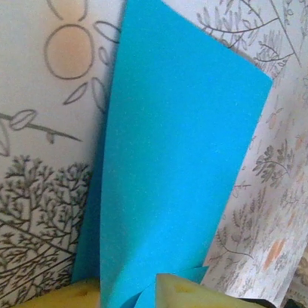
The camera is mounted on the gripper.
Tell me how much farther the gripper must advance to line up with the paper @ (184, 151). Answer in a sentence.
The remaining forward travel before the fingers are even with the paper @ (184, 151) is 3.2 centimeters.
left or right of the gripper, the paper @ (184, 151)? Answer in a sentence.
To reach the paper @ (184, 151), the hand has to go right.
